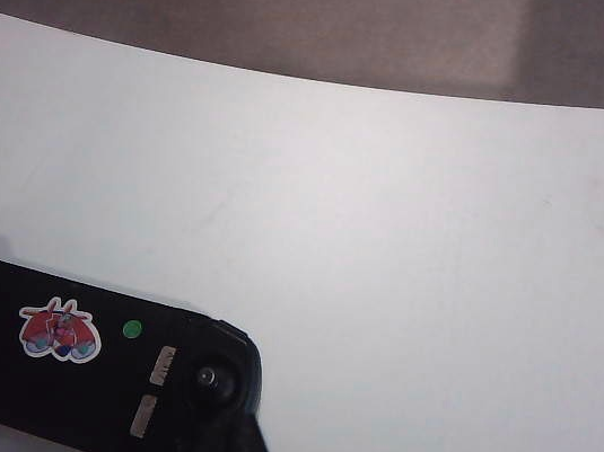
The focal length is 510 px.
(1) Which has the larger depth value, the surface at (325, 201) or the surface at (215, 20)?
Solution: the surface at (215, 20)
(2) Work out how far the surface at (132, 97) is from the camera's viewpoint. Round it.
Solution: 38cm
(3) What is the distance between the surface at (325, 201) and the surface at (326, 161), measured point to point? Round it.
Solution: 3cm
